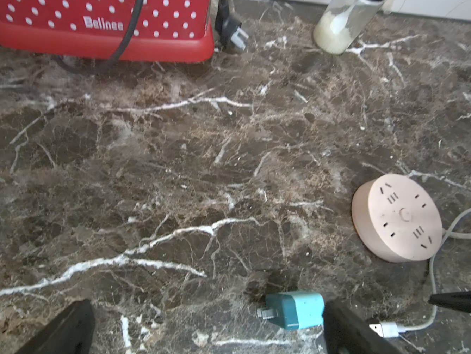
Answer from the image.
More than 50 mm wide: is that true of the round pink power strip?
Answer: Yes
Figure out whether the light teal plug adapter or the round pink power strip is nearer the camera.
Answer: The light teal plug adapter
